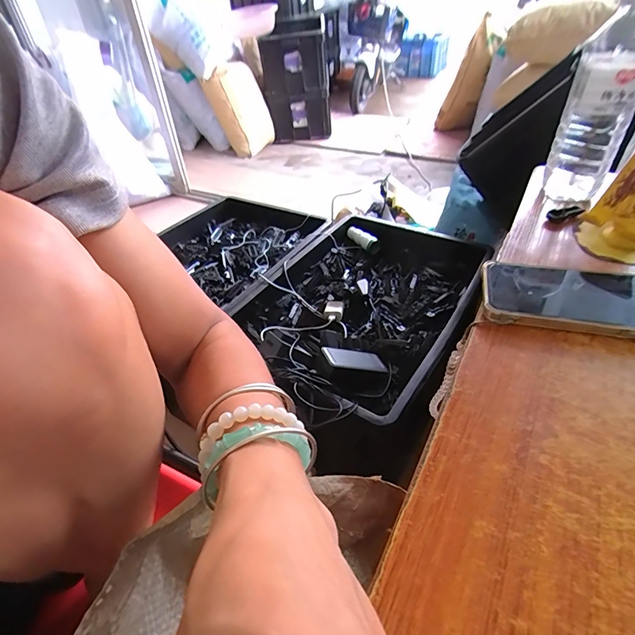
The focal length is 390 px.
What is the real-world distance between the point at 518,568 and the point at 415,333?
0.625m

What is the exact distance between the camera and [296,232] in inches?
44.20

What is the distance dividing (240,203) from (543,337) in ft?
3.548

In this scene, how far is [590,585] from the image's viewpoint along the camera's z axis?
194mm

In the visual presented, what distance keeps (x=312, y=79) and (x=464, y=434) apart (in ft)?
8.824

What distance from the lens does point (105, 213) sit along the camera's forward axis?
196mm

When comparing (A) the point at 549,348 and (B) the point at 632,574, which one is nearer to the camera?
(B) the point at 632,574

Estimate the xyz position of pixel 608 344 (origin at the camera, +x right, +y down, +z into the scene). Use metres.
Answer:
(0.233, 0.022, 0.313)

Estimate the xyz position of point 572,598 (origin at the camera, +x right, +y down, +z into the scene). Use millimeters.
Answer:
(124, 137, 190)

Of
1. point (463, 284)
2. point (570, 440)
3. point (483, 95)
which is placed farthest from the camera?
point (483, 95)

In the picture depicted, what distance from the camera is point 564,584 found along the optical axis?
194 mm

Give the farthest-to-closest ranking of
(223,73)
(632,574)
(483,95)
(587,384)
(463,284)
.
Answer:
(223,73)
(483,95)
(463,284)
(587,384)
(632,574)

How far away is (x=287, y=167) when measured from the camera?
7.654 ft

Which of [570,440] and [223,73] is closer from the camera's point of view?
[570,440]

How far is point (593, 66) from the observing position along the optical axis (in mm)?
421

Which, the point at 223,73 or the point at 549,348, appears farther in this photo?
the point at 223,73

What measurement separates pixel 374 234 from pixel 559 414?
86.5cm

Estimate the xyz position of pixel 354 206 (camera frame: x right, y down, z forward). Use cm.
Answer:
(12.5, -37.2, 130.4)

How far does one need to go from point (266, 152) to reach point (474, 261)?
193.3 cm

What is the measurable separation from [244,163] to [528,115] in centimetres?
194.0

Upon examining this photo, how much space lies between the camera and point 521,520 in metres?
0.218

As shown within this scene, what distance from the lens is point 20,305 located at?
0.128m

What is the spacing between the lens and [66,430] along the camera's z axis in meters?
0.151
